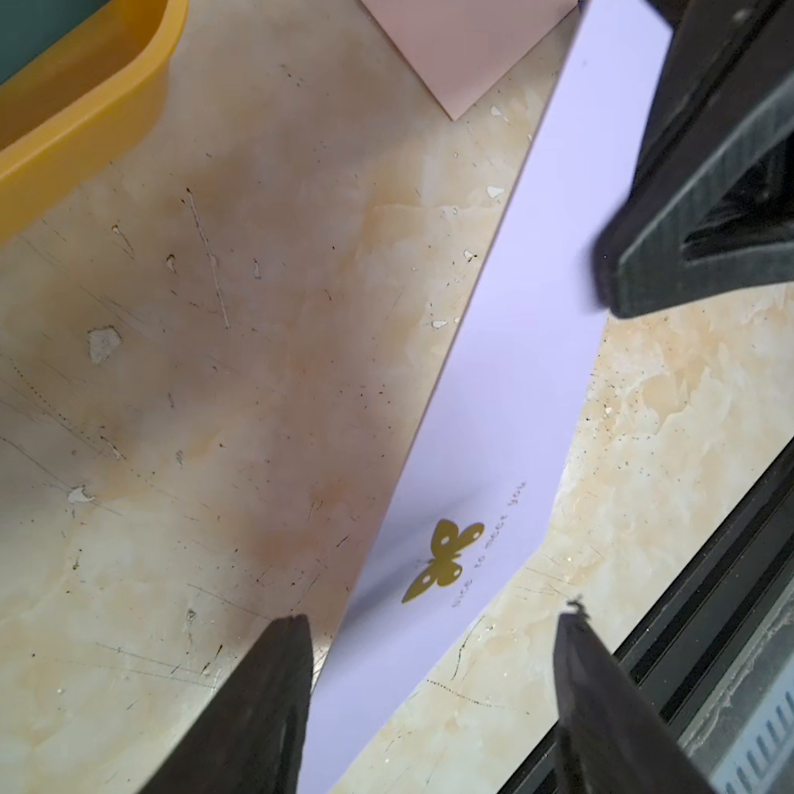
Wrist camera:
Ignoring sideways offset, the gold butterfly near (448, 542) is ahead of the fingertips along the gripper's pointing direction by 2.7 cm.
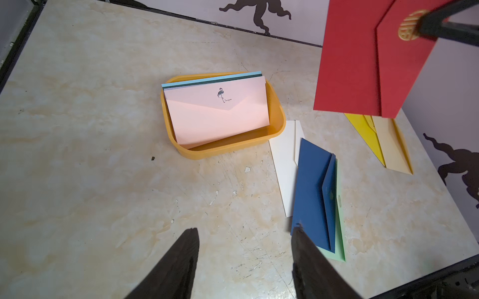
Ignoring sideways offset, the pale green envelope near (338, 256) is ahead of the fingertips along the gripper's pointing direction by 14.9 cm.
